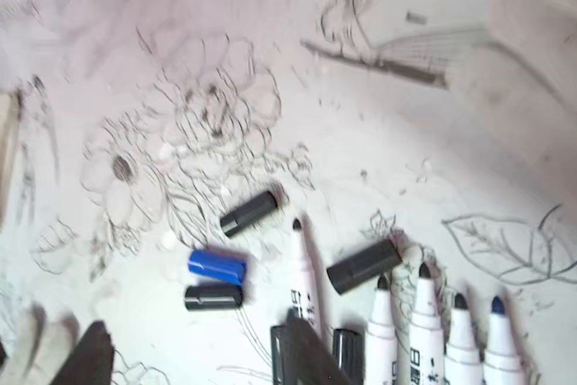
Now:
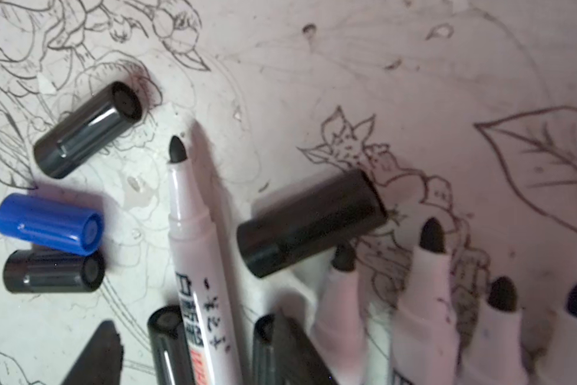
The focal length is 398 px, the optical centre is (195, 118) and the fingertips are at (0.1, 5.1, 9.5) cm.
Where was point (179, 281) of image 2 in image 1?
[293, 296]
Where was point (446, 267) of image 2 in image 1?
[432, 287]
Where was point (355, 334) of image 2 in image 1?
[389, 328]
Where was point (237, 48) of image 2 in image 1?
[329, 179]
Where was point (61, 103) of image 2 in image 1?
[232, 201]
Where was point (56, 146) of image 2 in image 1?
[231, 220]
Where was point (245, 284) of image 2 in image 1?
[329, 301]
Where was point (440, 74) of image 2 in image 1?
[423, 197]
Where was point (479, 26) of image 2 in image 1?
[437, 178]
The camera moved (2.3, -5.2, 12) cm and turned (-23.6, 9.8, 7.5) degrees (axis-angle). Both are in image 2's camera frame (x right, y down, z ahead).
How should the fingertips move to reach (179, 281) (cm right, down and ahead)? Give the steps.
Same point in image 1: (293, 296)
Lens distortion: small
Corrected for the turn = (293, 296) rotated by (23.6, -9.8, -7.5) degrees = (227, 111)
Parallax in y = 111 - 281 = -170 px
Pixels from centre = 111 - 118 = -7 px
Depth = (focal length * move down - pixels from centre * move ahead) / parallax = (398 * (-5.2) - (-7) * 12) / (-170) = (-2069.6 - (-84)) / (-170) = -1985.6 / (-170) = 11.7 cm
Right of the camera: about -0.5 cm
Down from the camera: about 4.4 cm
Offset = (right, down, depth) - fingertips = (-0.5, 4.4, 11.7) - (0.1, 5.1, 9.5) = (-0.6, -0.7, 2.2) cm
Between the fingers? no
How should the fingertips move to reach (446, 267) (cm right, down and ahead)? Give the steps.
Same point in image 1: (432, 287)
Lens distortion: small
Corrected for the turn = (432, 287) rotated by (23.6, -9.8, -7.5) degrees = (343, 85)
Parallax in y = 85 - 267 = -182 px
Pixels from centre = 85 - 118 = -33 px
Depth = (focal length * move down - pixels from centre * move ahead) / parallax = (398 * (-5.2) - (-33) * 12) / (-182) = (-2069.6 - (-396)) / (-182) = -1673.6 / (-182) = 9.2 cm
Right of the camera: about 5.8 cm
Down from the camera: about 3.2 cm
Offset = (right, down, depth) - fingertips = (5.8, 3.2, 9.2) - (0.1, 5.1, 9.5) = (5.7, -1.9, -0.3) cm
Between the fingers? no
